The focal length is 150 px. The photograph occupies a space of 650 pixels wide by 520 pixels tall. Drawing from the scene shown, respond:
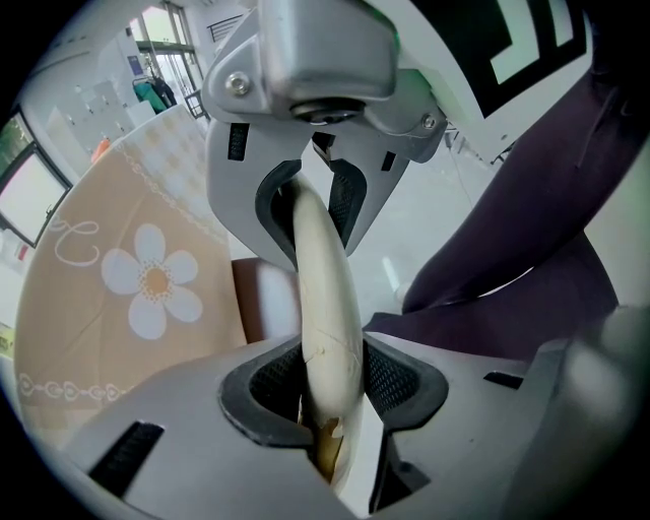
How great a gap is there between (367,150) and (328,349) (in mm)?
101

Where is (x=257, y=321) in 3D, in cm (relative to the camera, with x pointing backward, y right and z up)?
(-33.7, -17.4, -15.2)

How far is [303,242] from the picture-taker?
0.331 ft

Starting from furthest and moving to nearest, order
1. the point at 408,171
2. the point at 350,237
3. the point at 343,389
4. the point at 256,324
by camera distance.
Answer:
the point at 408,171 > the point at 256,324 > the point at 350,237 > the point at 343,389

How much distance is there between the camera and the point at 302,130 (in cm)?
4.8

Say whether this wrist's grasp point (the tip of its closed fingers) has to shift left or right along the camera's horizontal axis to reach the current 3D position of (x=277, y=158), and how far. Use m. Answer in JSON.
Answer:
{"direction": "left", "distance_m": 0.029}

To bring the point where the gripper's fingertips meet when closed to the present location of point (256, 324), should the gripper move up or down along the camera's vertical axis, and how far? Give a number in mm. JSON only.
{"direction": "down", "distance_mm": 106}

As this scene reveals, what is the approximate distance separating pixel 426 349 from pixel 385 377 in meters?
0.027

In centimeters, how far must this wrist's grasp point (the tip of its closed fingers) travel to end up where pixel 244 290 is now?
33.5

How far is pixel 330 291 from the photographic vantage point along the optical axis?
3.46 inches

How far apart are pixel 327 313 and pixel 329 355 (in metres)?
0.023

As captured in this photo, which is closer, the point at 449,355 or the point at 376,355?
the point at 449,355

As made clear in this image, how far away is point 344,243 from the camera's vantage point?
0.113 m

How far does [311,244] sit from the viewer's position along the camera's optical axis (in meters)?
0.098

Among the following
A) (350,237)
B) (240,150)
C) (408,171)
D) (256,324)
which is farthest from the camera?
(408,171)

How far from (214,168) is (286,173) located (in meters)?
0.030

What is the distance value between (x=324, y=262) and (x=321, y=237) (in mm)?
17

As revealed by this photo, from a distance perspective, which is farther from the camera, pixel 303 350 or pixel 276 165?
pixel 303 350

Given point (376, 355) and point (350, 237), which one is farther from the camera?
point (350, 237)

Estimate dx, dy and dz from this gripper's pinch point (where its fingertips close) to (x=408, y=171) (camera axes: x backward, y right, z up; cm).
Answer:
(-110.1, 72.6, 86.4)

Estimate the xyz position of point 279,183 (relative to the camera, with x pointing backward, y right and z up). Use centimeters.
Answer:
(-6.3, -2.2, 3.4)

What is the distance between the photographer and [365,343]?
91 millimetres

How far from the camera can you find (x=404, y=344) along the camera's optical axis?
80 millimetres

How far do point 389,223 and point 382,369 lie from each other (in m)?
1.041

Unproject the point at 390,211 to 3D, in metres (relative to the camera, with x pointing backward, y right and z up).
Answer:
(-1.029, 0.438, 0.337)

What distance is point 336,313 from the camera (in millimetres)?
83

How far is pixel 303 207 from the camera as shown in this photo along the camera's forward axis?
0.348ft
